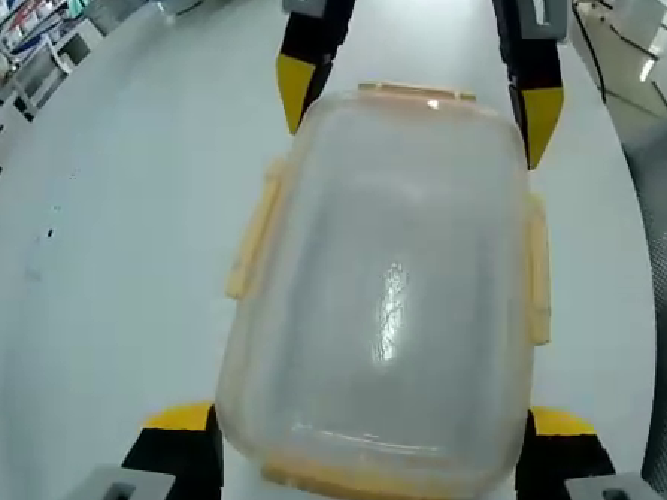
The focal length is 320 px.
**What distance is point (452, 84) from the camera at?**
Somewhere near 24.4 centimetres.

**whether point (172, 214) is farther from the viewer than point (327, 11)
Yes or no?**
Yes.

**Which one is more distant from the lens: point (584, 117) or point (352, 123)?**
Looks like point (584, 117).

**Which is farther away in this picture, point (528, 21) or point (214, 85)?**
Point (214, 85), by depth.

